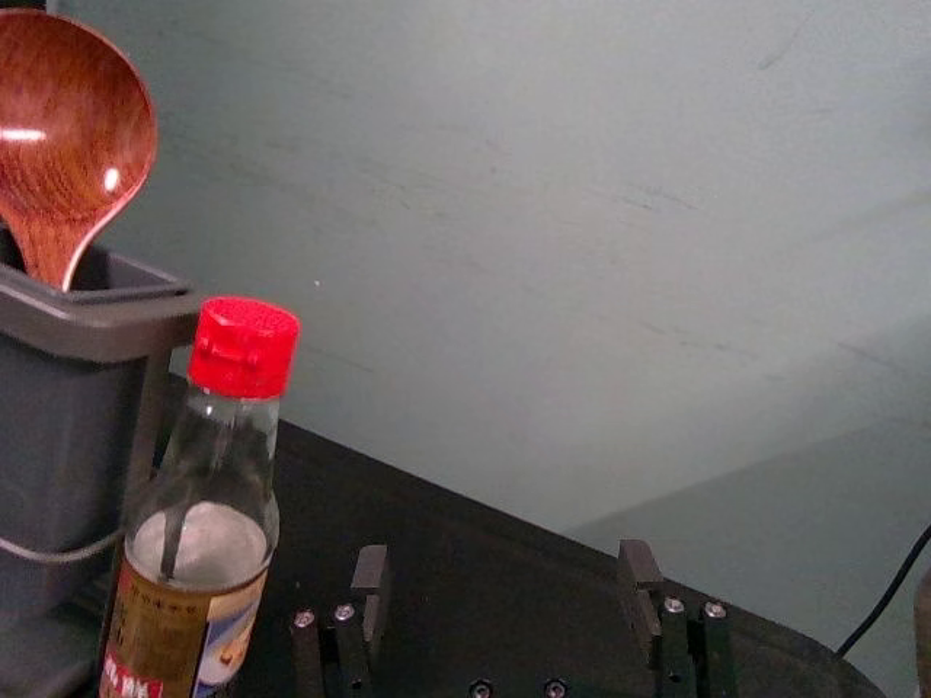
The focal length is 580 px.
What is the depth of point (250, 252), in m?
0.766
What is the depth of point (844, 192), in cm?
61.4
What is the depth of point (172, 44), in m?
0.721
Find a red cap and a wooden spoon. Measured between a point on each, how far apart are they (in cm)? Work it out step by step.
Red cap: at (248, 338), depth ≈ 16.1 cm
Wooden spoon: at (79, 138), depth ≈ 20.1 cm
Offset in the image plane ≈ 10.4 cm
Depth offset = 20.1 − 16.1 = 4.0 cm
Distance = √(offset in the image plane² + depth offset²) = √(10.4² + 4.0²) = 11.1 cm
